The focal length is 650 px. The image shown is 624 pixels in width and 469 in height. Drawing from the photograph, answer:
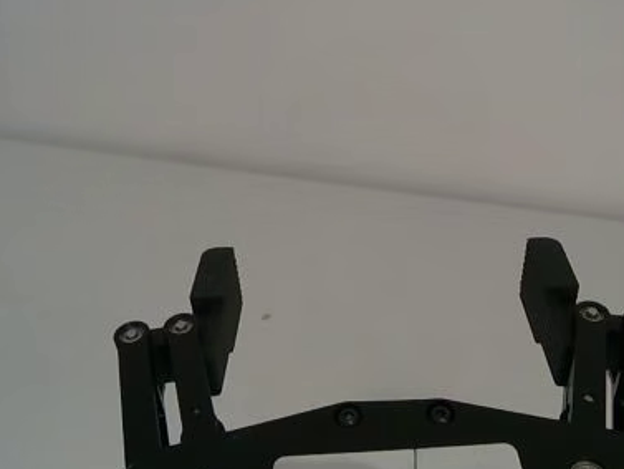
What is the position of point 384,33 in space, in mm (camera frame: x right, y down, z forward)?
(52, -142, 454)

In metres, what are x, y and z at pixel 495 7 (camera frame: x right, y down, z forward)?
(0.122, -0.151, 0.420)

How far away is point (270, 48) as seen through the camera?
0.487 metres

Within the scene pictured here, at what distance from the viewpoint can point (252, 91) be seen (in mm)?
517

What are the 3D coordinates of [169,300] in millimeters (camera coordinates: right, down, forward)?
(-97, 45, 457)

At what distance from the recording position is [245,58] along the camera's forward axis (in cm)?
49.9

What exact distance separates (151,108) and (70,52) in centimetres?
7.8

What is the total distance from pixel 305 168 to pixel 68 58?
0.216 m

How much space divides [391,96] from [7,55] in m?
0.330

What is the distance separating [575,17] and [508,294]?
18.8cm

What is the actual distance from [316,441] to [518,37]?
0.381m

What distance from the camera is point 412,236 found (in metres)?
0.494

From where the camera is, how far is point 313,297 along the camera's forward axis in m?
0.452

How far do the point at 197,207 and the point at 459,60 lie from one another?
0.238 meters

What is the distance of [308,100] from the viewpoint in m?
0.506

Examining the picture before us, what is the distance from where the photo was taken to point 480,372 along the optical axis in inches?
15.13

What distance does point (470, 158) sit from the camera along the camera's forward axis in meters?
0.498

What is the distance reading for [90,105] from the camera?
1.871 ft
